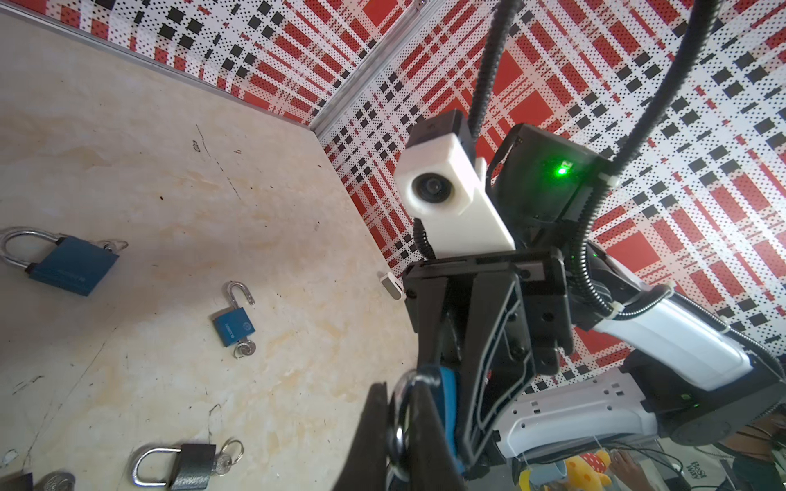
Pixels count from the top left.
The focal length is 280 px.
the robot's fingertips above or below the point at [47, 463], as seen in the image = Above.
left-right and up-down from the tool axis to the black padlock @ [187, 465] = Left 7.2 in, down 7.2 in.
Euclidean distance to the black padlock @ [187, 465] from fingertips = 10.6 in.
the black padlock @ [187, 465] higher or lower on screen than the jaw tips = Lower.
